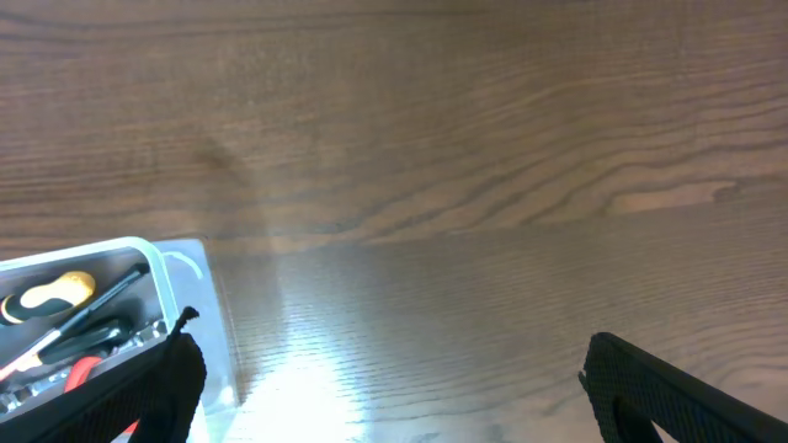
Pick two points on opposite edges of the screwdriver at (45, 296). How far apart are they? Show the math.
Actual span ≈ 2.5 cm
Endpoints: (41, 285), (51, 314)
Apparent span = sqrt((51 - 41)^2 + (314 - 285)^2) = 31 px
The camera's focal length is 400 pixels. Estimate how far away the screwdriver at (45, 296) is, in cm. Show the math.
Distance = focal length * actual span / apparent span = 400 * 2.5 / 31 = 32.3 cm
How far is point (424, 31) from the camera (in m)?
0.346
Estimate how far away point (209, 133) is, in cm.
34.4
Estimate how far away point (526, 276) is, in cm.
36.0
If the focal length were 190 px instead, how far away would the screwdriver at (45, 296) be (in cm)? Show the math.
Distance = focal length * actual span / apparent span = 190 * 2.5 / 31 = 15.3 cm
